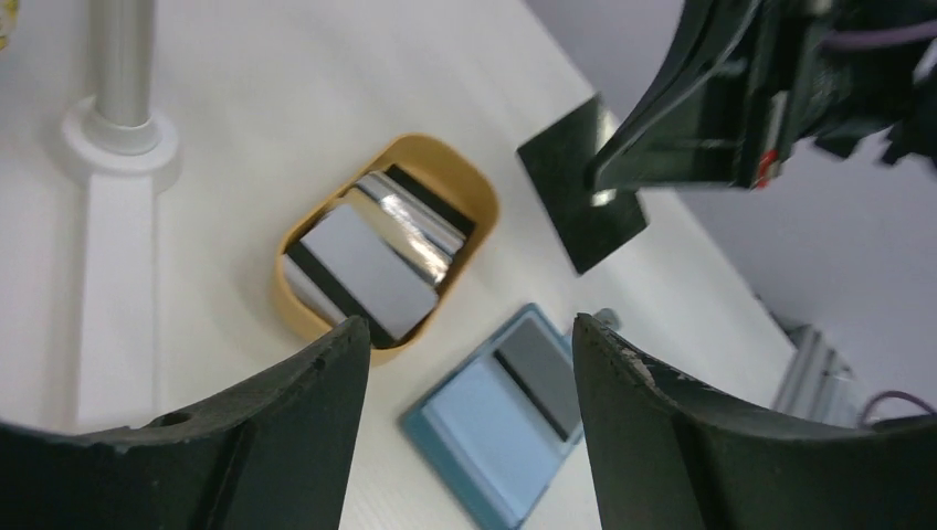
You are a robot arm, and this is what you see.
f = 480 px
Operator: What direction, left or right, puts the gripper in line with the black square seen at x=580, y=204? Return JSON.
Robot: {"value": "right"}
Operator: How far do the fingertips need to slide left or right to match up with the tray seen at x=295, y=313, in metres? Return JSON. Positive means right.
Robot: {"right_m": -0.103}
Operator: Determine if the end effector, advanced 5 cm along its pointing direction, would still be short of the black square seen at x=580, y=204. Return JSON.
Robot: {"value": true}
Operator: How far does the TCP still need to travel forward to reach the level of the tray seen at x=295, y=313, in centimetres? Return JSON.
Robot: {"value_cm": 7.7}
